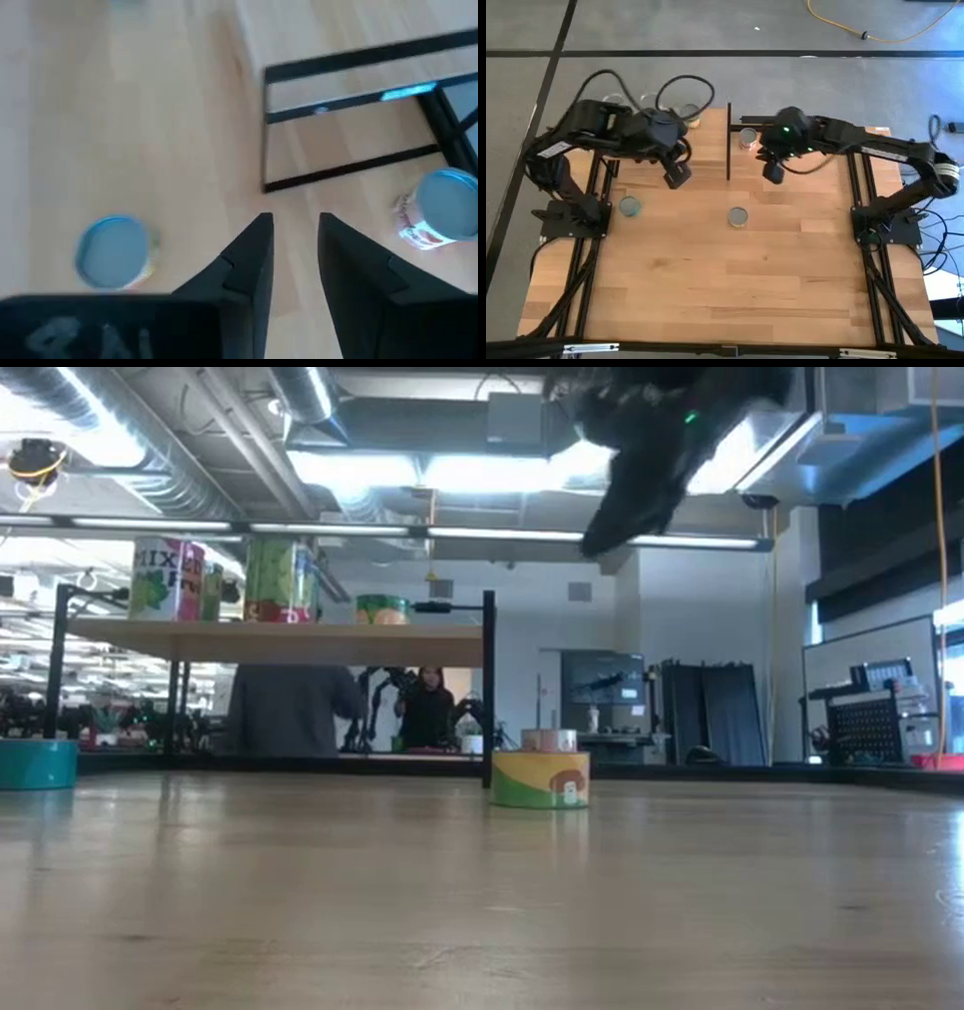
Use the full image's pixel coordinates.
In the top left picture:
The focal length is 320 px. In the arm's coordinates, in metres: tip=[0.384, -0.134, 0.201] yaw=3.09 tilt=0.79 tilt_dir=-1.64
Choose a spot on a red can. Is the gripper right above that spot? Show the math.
Red can: at (451, 208)
Where the gripper would land: (272, 288)
Gap right in the image ≈ 0.151 m
Gap up in the image ≈ 0.059 m
Image right, in the arm's axes = (cos(yaw), sin(yaw)) = (cos(3.09), sin(3.09)) = (-0.999, 0.052)
Image up, in the arm's axes = (-sin(yaw), cos(yaw)) = (-0.052, -0.999)
Move = gap right × image right + gap up × image up = 0.151 × (-0.999, 0.052) + 0.059 × (-0.052, -0.999) = (-0.154, -0.051) m
Target = tip + move = (0.384, -0.134) + (-0.154, -0.051) = (0.230, -0.185) m
Length of the move = √((-0.154)² + (-0.051)²) = 0.162 m
Lined up (within 0.02 m)? 0.162 ≥ 0.02, so no
